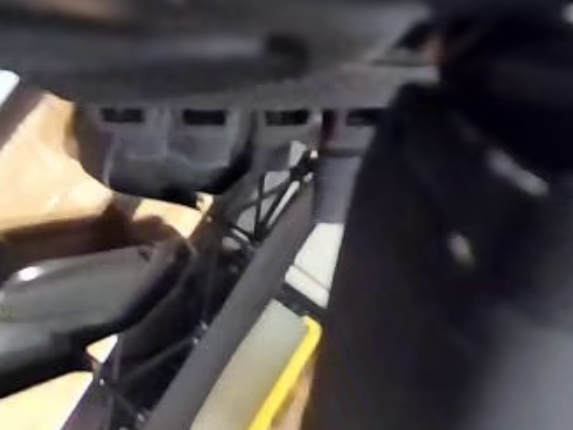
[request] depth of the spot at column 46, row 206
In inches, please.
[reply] 15.0
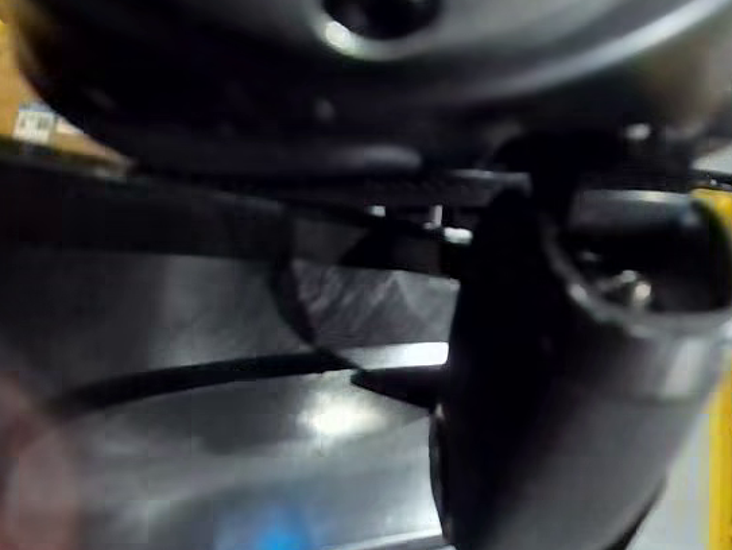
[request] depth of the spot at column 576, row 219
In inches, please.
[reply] 1.9
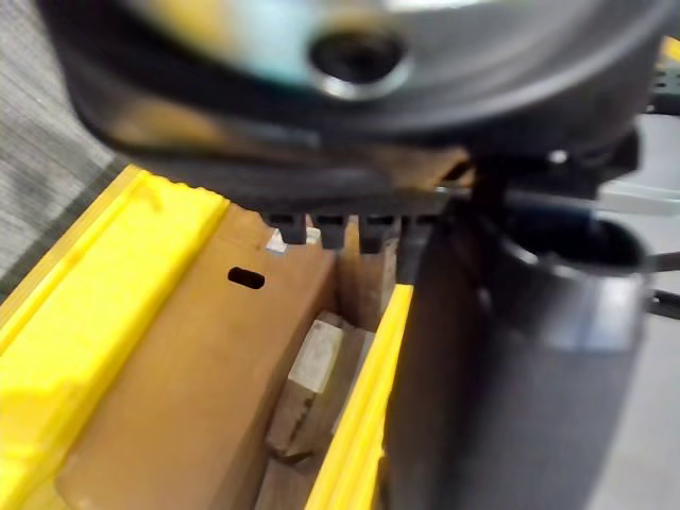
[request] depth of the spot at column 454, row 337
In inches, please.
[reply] 2.1
